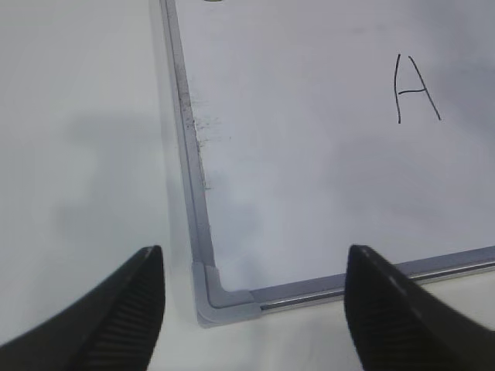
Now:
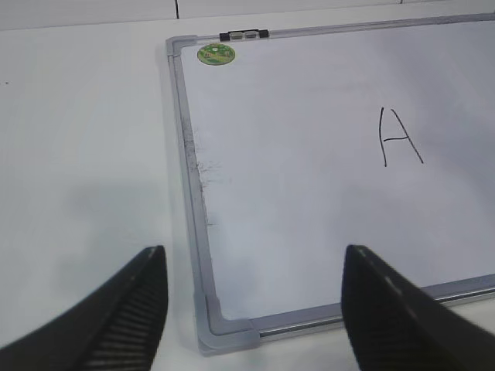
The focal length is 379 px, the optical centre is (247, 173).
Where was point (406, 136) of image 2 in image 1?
[423, 88]
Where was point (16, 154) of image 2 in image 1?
out of view
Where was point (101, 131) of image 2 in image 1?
[87, 81]
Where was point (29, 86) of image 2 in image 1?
[4, 27]
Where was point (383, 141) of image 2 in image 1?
[398, 93]
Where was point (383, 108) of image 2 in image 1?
[400, 55]
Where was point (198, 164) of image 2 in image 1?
[194, 120]
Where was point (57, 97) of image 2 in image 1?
[36, 39]
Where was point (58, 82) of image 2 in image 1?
[36, 21]
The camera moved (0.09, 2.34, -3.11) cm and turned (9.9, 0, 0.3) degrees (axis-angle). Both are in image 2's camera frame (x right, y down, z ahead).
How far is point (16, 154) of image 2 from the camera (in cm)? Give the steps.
In image 1: out of view, so can't triangulate
Depth by eye ≈ 42.2 cm
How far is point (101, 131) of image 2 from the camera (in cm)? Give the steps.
In image 1: (87, 81)
Lens distortion: small
With the camera's turn undone = (87, 81) rotated by (-9.9, 0, -0.3) degrees = (91, 149)
Parallax in y = 149 − 131 = 18 px
Pixels from centre = 149 − 173 = -24 px
Depth = (focal length × move down − pixels from centre × move ahead) ÷ parallax = (379 × 2.34 − (-24) × (-3.11)) ÷ 18 = (886.86 − 74.64) ÷ 18 = 812.22 ÷ 18 = 45.1 cm
